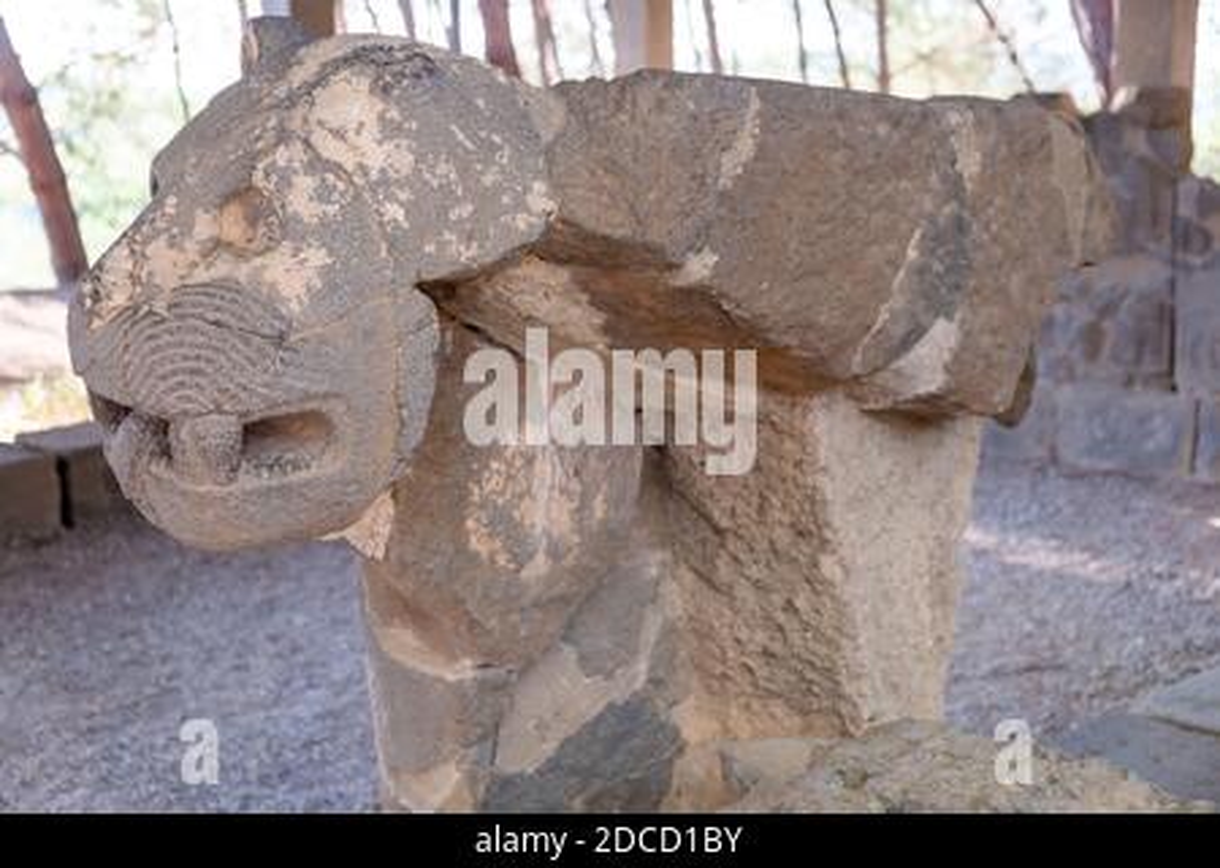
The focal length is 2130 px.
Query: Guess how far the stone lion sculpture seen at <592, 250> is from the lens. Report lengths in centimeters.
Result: 272.0
